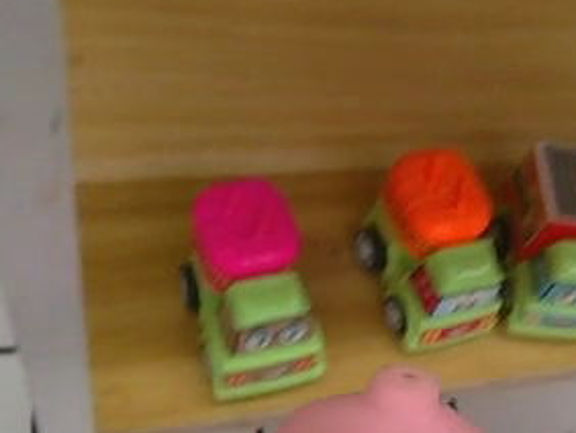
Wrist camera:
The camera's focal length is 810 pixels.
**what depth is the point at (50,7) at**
8.4 cm.

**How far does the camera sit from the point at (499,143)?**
28.4 cm.

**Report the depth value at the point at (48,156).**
10.1 cm.

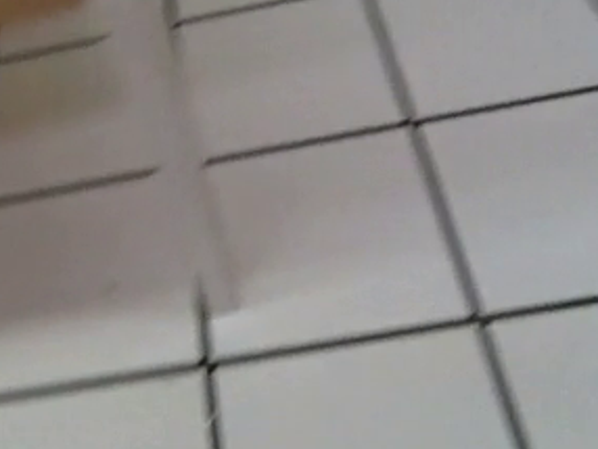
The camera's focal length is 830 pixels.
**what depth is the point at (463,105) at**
37.3 cm.

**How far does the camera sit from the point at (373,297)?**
31.9 cm.

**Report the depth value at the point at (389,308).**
31.5 cm.

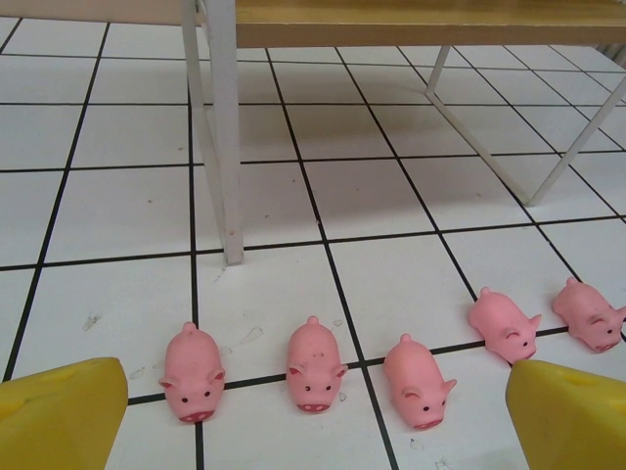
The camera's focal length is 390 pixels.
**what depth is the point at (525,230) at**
34.3 cm.

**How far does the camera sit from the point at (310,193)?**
33.8 cm.

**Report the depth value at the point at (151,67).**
44.5 cm.

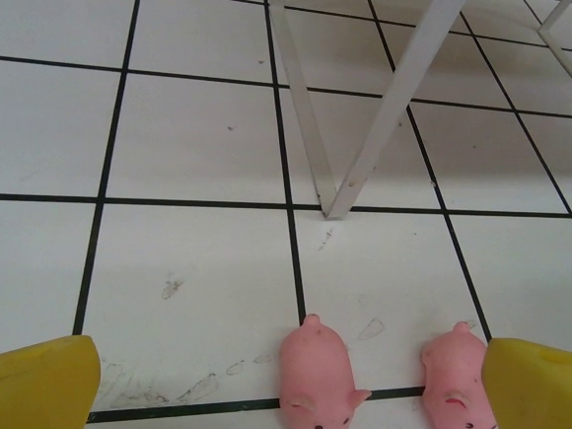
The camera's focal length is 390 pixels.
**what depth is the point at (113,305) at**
17.3 cm.

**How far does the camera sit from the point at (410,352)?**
19.0 cm.

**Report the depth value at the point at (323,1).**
34.4 cm.

